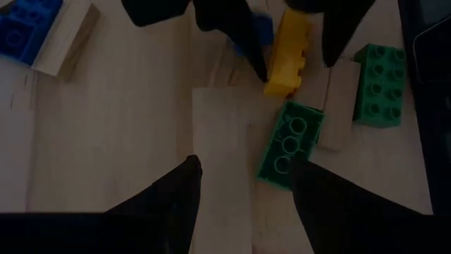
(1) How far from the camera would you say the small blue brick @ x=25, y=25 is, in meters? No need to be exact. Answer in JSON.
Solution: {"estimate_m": 0.19}
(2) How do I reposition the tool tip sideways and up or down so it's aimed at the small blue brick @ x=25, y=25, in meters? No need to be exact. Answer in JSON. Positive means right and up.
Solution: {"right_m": -0.18, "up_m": 0.07}
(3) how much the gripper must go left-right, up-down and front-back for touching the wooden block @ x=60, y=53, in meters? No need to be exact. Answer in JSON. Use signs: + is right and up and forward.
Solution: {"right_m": -0.15, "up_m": 0.05, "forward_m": 0.10}
